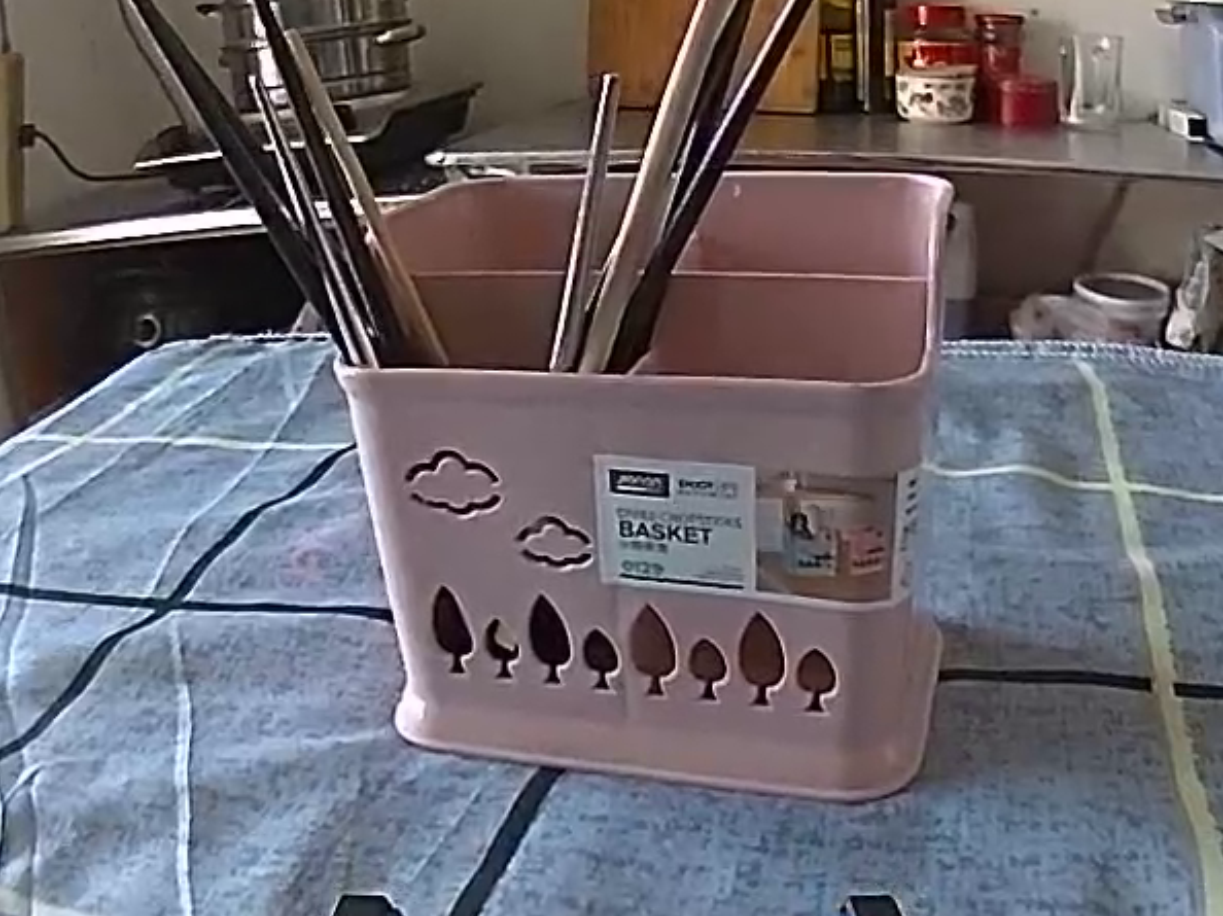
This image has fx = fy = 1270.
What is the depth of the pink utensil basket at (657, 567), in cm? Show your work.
True size ≈ 13.9 cm
Edges: (363, 477), (917, 487)
Size in pixels = √((917 - 363)² + (487 - 477)²) = 554 px
Distance from the camera = focal length × true size / size in pixels = 1270 × 13.9 / 554 = 31.9 cm
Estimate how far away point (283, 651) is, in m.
0.394
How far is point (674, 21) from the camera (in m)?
1.513
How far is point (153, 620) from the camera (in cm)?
42.4
